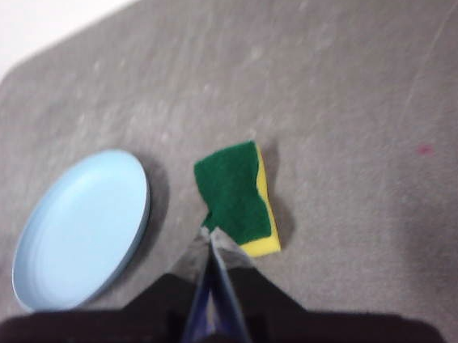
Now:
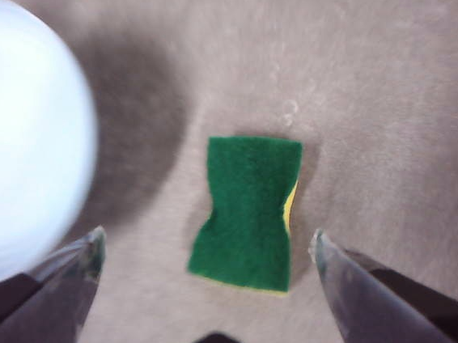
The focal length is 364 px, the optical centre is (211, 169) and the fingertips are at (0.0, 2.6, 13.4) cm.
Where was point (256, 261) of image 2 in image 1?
[242, 222]
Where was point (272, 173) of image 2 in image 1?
[239, 165]
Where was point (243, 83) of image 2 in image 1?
[215, 135]
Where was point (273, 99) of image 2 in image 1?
[237, 134]
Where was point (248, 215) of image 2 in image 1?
[229, 196]
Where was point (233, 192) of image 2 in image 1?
[215, 187]
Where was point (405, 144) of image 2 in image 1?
[333, 120]
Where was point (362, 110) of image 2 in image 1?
[297, 114]
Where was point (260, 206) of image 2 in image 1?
[236, 187]
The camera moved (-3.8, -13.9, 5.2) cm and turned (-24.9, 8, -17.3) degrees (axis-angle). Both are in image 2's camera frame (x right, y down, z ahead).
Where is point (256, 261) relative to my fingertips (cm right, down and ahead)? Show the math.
In image 1: (242, 222)
Lens distortion: small
Corrected for the turn = (242, 222) rotated by (24.9, -8, 17.3) degrees = (198, 62)
Parallax in y = 62 - 261 = -199 px
Pixels from centre = 62 - 169 = -107 px
Depth = (focal length * move down - pixels from centre * move ahead) / parallax = (364 * (-13.9) - (-107) * 5.2) / (-199) = (-5059.6 - (-556.4)) / (-199) = -4503.2 / (-199) = 22.6 cm
Right of the camera = (x - centre x) * depth / focal length = (256 - 211) * 22.6 / 364 = 2.8 cm
Down from the camera = (y - centre y) * depth / focal length = (261 - 169) * 22.6 / 364 = 5.7 cm
Offset = (right, down, depth) - fingertips = (2.8, 5.7, 22.6) - (0.0, 2.6, 13.4) = (2.8, 3.1, 9.2) cm
Between the fingers? no
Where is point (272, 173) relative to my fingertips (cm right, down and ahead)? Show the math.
In image 1: (239, 165)
Lens distortion: small
Corrected for the turn = (239, 165) rotated by (24.9, -8, 17.3) degrees = (214, -1)
Parallax in y = -1 - 173 = -174 px
Pixels from centre = -1 - 169 = -170 px
Depth = (focal length * move down - pixels from centre * move ahead) / parallax = (364 * (-13.9) - (-170) * 5.2) / (-174) = (-5059.6 - (-884)) / (-174) = -4175.6 / (-174) = 24.0 cm
Right of the camera = (x - centre x) * depth / focal length = (272 - 211) * 24.0 / 364 = 4.0 cm
Down from the camera = (y - centre y) * depth / focal length = (173 - 169) * 24.0 / 364 = 0.3 cm
Offset = (right, down, depth) - fingertips = (4.0, 0.3, 24.0) - (0.0, 2.6, 13.4) = (4.0, -2.3, 10.6) cm
Between the fingers? no
